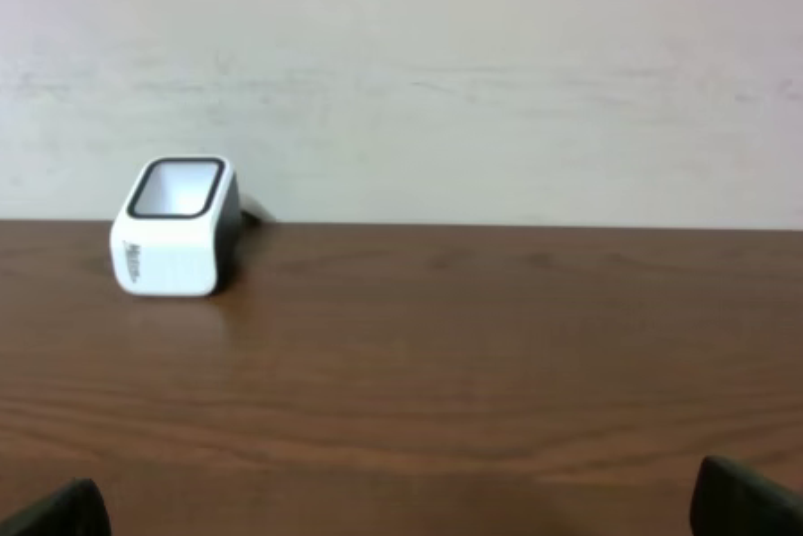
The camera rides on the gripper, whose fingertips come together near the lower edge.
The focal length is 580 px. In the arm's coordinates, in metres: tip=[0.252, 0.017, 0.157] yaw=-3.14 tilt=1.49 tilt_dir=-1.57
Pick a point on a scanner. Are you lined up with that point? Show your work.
Scanner: at (176, 226)
Spot straight below the gripper: below the image
Gap right in the image ≈ -0.170 m
Gap up in the image ≈ 0.365 m
Image right, in the arm's axes = (cos(yaw), sin(yaw)) = (cos(-3.14), sin(-3.14)) = (-1.000, -0.002)
Image up, in the arm's axes = (-sin(yaw), cos(yaw)) = (0.002, -1.000)
Move = gap right × image right + gap up × image up = -0.170 × (-1.000, -0.002) + 0.365 × (0.002, -1.000) = (0.171, -0.365) m
Goal = tip + move = (0.252, 0.017) + (0.171, -0.365) = (0.423, -0.348) m
Distance to move = √(0.171² + (-0.365)²) = 0.403 m
Lined up (within 0.02 m)? 0.403 ≥ 0.02, so no
